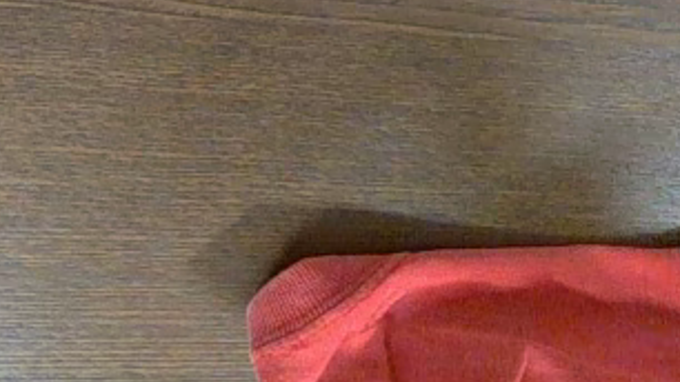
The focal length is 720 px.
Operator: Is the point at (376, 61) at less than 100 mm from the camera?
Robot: no
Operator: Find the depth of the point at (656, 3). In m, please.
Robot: about 0.249 m
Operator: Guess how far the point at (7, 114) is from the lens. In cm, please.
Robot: about 22.2 cm
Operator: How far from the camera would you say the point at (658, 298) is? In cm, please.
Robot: about 27.2 cm
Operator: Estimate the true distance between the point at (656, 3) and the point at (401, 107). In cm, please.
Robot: about 9.1 cm
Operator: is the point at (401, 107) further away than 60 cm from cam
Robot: no
